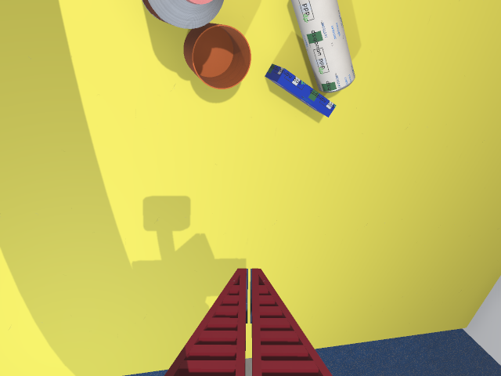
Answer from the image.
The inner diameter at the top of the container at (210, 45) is 6.5 centimeters.
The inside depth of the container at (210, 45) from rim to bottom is 7.1 centimeters.
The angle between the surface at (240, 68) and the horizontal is 90 degrees.
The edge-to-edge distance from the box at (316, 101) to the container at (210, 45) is 5.1 centimeters.
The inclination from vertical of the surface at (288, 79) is 90 degrees.
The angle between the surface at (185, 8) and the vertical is 27 degrees.
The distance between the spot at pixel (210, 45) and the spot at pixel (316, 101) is 15.9 centimeters.
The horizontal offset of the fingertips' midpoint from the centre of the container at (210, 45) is 8.0 centimeters.
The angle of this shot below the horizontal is 57 degrees.
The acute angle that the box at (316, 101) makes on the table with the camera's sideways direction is 33 degrees.
